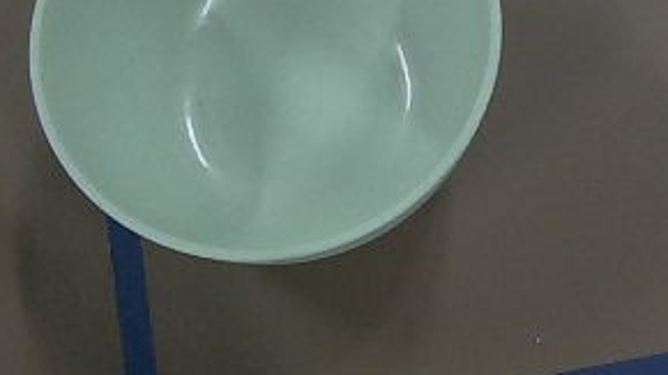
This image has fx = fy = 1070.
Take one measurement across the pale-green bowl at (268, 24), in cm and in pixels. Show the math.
Real span ~ 13.4 cm
Edges: (31, 42), (498, 42)
Apparent span = 498 - 31 = 467 px
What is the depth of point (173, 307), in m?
0.346
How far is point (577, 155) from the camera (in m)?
0.350
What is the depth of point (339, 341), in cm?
34.1
